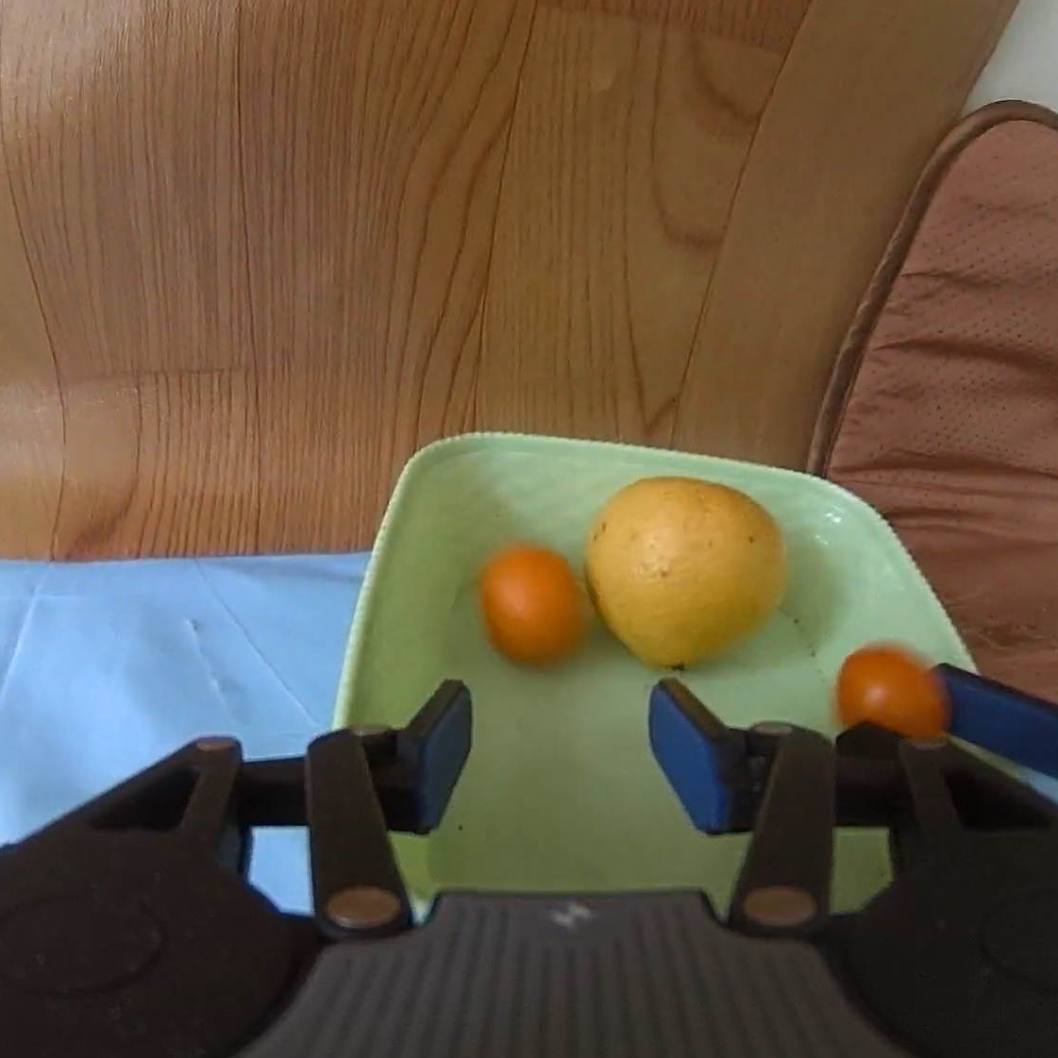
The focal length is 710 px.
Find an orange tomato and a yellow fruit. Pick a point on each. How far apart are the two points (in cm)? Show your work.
Orange tomato: at (529, 590), depth ~ 20.3 cm
Yellow fruit: at (686, 568), depth ~ 19.5 cm
Difference across the image ~ 4.5 cm
Depth difference = 20.3 - 19.5 = 0.8 cm
Straight-line distance = sqrt(difference across the image**2 + depth difference**2) = sqrt(4.5**2 + 0.8**2) = 4.6 cm
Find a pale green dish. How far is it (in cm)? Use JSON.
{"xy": [456, 500], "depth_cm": 22.9}
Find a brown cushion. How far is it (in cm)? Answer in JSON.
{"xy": [1037, 343], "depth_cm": 28.1}
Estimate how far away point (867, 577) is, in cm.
23.1
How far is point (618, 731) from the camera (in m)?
0.200
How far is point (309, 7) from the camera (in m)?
0.150
